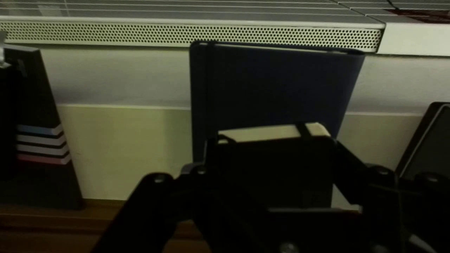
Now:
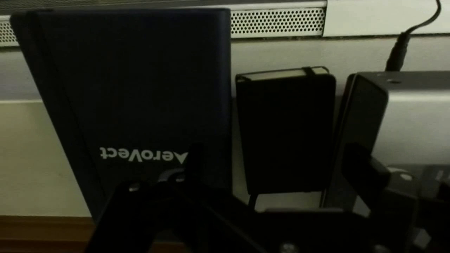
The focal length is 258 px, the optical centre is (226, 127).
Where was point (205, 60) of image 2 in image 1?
[336, 89]
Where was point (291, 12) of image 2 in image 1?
[349, 31]
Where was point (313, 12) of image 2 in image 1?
[371, 32]
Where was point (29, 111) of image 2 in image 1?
[166, 115]
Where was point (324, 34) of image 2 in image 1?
[378, 52]
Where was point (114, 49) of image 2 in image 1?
[267, 77]
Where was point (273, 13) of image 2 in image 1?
[334, 31]
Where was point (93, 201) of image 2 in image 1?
hidden
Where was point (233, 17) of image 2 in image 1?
[301, 31]
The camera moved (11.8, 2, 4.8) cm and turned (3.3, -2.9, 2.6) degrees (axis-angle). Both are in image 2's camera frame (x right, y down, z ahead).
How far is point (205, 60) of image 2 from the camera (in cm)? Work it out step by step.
Same point in image 1: (336, 89)
Lens distortion: small
Corrected for the turn = (336, 89) rotated by (-3.3, 2.9, -2.6) degrees = (349, 98)
Shift in x = 349 - 205 = 144 px
Pixels from centre = 349 - 226 = 123 px
Depth = (focal length × move right - pixels from centre × move ahead) / shift = (258 × 11.8 - 123 × 4.8) / 144 = (3044.4 - 590.4) / 144 = 2454 / 144 = 17.0 cm
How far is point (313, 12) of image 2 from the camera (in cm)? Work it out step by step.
Same point in image 1: (371, 32)
Lens distortion: small
Corrected for the turn = (371, 32) rotated by (-3.3, 2.9, -2.6) degrees = (381, 39)
Shift in x = 381 - 313 = 68 px
Pixels from centre = 381 - 226 = 155 px
Depth = (focal length × move right - pixels from centre × move ahead) / shift = (258 × 11.8 - 155 × 4.8) / 68 = (3044.4 - 744) / 68 = 2300.4 / 68 = 33.8 cm
